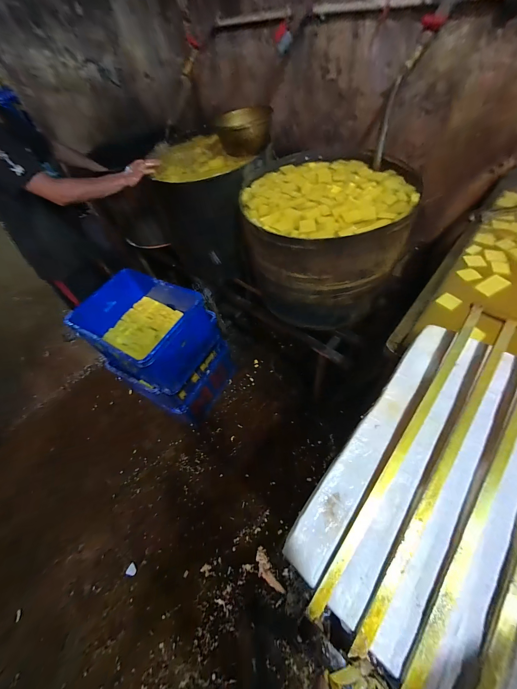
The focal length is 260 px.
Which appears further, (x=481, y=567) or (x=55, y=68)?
(x=55, y=68)

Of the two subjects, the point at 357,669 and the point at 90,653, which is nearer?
the point at 357,669

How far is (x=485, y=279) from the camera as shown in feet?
2.60

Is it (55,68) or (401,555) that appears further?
(55,68)

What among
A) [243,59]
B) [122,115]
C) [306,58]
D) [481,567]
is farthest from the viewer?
[122,115]

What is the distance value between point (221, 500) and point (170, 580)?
0.36 m

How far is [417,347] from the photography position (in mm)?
514

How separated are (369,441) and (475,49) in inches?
54.29

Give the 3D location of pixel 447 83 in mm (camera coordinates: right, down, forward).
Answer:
(721, -996, 978)

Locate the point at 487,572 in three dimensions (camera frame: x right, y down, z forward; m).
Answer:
(0.288, 0.286, 0.322)

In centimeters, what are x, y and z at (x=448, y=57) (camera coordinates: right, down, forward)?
(68.8, -104.0, 92.9)

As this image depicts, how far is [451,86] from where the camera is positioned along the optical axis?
3.197ft

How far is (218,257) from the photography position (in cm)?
120.3

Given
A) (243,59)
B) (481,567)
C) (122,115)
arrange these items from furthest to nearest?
(122,115) > (243,59) > (481,567)

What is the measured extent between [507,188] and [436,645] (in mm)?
1443

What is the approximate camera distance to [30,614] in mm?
1085

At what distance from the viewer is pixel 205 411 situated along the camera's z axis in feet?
4.86

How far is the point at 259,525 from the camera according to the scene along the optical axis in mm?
1184

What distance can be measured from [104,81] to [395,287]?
6.234 feet

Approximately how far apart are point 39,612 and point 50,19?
2597 mm

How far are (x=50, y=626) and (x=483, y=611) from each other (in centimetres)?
160.7

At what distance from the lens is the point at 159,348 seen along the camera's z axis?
882 mm

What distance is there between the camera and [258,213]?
85.1 centimetres
